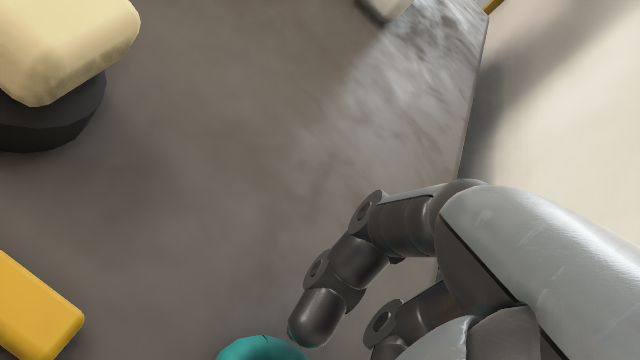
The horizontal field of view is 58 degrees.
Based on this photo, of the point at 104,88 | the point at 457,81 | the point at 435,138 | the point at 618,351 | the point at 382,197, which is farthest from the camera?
the point at 457,81

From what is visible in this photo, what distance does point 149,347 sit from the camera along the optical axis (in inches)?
6.67

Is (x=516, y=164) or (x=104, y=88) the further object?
(x=516, y=164)

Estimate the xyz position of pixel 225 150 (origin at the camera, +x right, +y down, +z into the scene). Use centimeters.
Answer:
(-3.9, -1.2, 23.8)

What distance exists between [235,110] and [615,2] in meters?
0.344

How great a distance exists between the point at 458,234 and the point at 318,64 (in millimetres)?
229

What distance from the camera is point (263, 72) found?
0.288 meters

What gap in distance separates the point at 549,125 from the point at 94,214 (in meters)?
0.306

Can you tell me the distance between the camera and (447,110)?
1.320ft

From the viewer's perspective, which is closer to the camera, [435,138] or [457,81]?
[435,138]

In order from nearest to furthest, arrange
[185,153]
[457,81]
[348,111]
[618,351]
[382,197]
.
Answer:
[618,351], [382,197], [185,153], [348,111], [457,81]

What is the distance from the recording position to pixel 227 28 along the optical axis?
29.0cm

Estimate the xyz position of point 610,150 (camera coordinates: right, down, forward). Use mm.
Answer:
(152, -15, 302)

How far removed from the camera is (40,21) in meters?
0.155

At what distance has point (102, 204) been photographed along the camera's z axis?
0.614ft

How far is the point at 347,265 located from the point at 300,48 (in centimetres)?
17.8

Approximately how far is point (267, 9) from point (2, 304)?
22.8cm

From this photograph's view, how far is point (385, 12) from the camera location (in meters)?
0.405

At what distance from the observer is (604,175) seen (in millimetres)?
290

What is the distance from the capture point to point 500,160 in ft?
1.348

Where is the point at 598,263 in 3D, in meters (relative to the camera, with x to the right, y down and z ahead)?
(0.040, 0.012, 0.082)

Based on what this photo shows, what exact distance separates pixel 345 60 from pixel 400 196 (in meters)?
0.202

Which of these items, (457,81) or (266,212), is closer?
(266,212)
